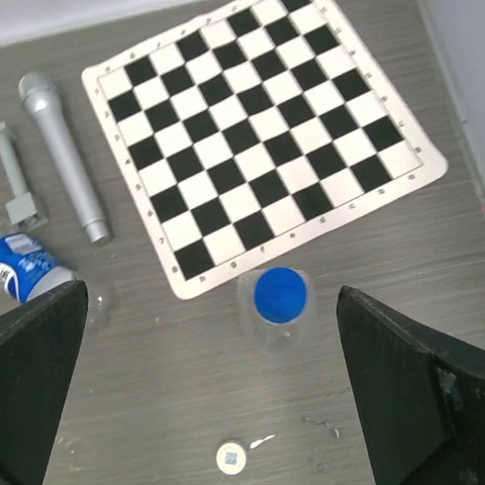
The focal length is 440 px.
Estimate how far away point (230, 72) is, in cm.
54.8
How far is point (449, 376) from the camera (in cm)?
7.6
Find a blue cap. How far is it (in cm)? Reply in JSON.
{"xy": [282, 288], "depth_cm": 25.5}
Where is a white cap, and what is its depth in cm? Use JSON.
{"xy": [231, 457], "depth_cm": 42.7}
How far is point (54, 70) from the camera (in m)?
0.58
